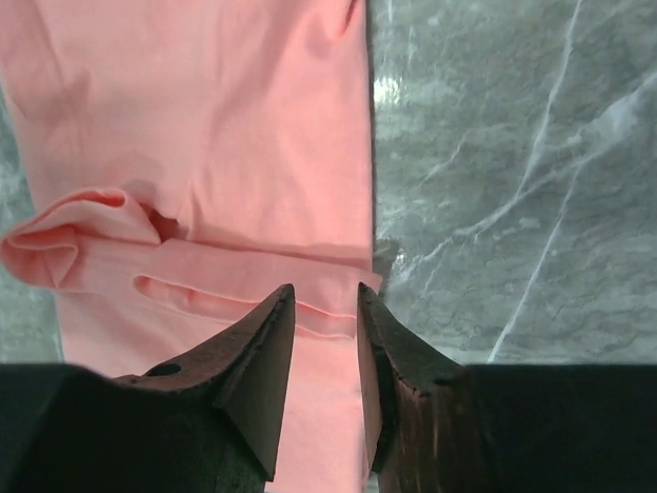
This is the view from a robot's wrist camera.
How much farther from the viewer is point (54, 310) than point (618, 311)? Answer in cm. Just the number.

13.8

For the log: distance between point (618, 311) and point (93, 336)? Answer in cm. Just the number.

32.7

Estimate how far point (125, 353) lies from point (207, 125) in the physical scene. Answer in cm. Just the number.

17.6

